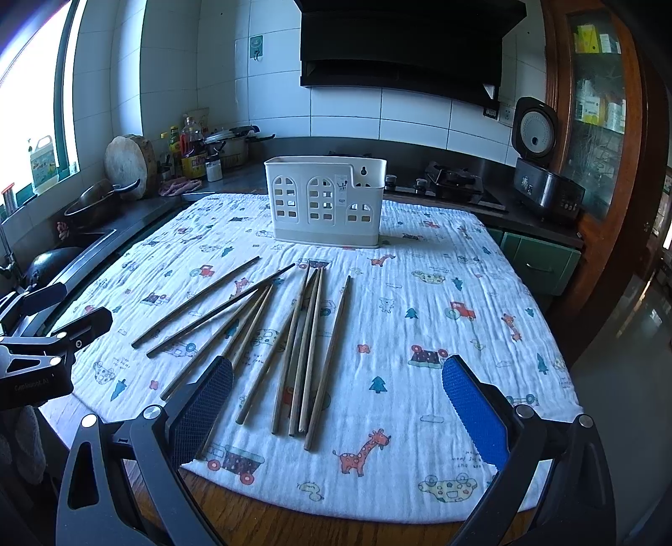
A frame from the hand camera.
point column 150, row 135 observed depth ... 78.7 centimetres
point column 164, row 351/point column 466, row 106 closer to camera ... point column 164, row 351
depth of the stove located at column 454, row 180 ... 85.2 centimetres
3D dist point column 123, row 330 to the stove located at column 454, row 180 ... 105.5 centimetres
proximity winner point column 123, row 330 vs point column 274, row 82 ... point column 123, row 330
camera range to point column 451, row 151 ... 101.0 centimetres
